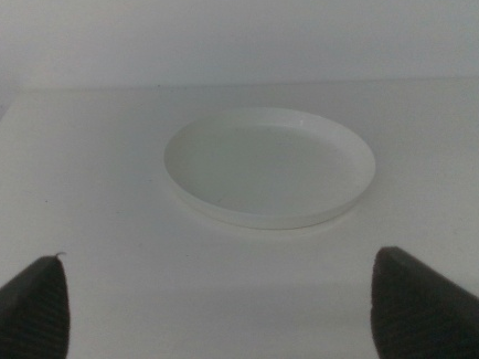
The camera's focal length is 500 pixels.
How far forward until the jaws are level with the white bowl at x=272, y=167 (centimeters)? 32.4cm.
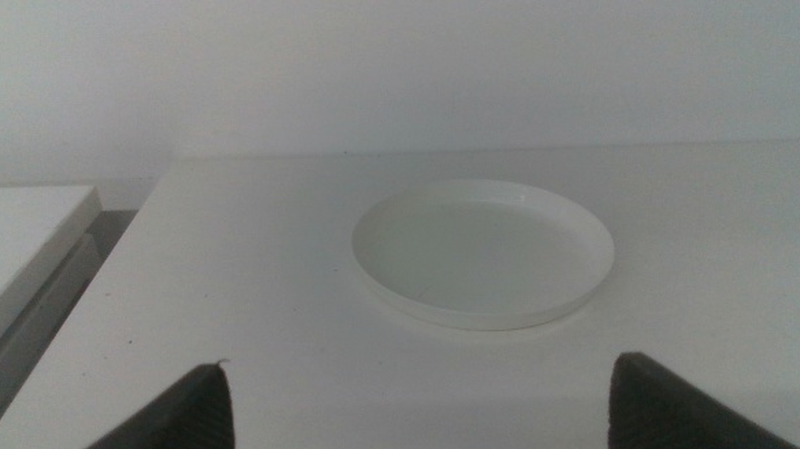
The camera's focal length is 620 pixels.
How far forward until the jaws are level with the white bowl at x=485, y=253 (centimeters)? 32.3cm.
